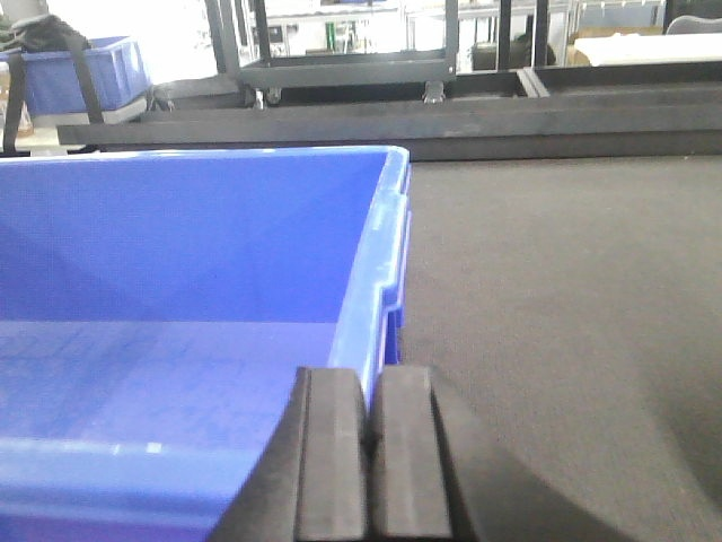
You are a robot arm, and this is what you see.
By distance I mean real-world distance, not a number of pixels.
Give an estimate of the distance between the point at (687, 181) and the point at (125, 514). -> My estimate is 87.5 cm.
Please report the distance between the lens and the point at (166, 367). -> Approximately 49.6 cm.
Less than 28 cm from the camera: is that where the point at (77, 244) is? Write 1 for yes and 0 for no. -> 0
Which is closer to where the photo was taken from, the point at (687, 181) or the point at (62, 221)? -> Closer: the point at (62, 221)
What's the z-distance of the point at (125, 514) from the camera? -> 16.9 cm, roughly.
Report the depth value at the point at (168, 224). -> Depth: 51.4 cm.
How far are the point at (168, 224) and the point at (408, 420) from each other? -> I'd say 46.3 cm.
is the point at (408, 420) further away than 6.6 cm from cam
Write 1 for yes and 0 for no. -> 1
